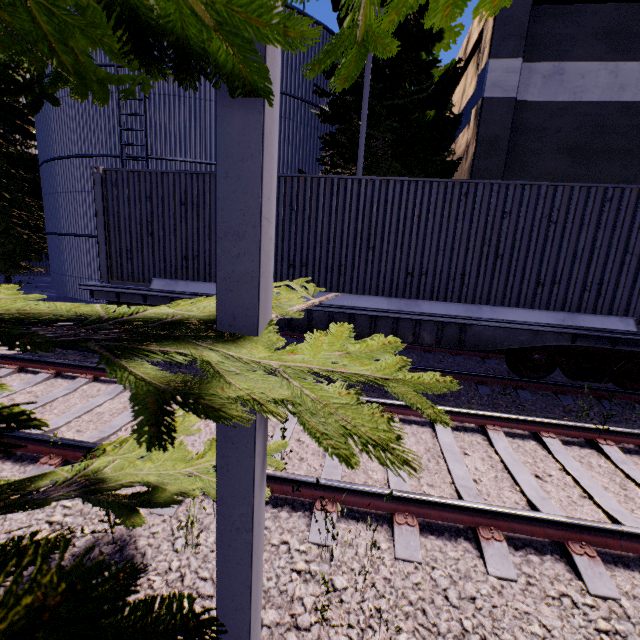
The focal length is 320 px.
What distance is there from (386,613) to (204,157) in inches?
559

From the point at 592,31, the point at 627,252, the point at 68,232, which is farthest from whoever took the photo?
the point at 68,232

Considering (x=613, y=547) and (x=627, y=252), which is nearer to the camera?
(x=613, y=547)

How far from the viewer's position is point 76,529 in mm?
2895

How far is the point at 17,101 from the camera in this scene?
1661 cm

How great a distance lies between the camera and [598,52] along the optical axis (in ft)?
30.3

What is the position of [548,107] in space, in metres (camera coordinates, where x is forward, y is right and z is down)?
(9.66, 6.90, -6.41)

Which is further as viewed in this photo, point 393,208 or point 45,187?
point 45,187

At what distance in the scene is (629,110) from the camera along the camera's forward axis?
9.39 meters

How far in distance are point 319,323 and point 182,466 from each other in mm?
5146

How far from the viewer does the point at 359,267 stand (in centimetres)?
681

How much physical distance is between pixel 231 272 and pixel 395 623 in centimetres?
279

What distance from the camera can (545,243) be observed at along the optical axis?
616cm

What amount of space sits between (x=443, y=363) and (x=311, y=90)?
1277 centimetres

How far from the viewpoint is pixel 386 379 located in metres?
1.09

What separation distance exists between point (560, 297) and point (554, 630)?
18.7 ft

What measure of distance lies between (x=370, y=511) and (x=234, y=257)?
3.13 meters

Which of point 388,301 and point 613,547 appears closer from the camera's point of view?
point 613,547

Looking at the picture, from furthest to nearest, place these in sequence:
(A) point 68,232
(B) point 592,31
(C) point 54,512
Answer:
(A) point 68,232, (B) point 592,31, (C) point 54,512

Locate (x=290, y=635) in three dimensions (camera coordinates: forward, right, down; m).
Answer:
(2.25, -0.21, 2.22)

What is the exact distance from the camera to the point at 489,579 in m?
2.63

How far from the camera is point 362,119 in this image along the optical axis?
31.8 feet

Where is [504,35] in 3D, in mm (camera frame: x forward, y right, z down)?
(9297, 5360, -8266)
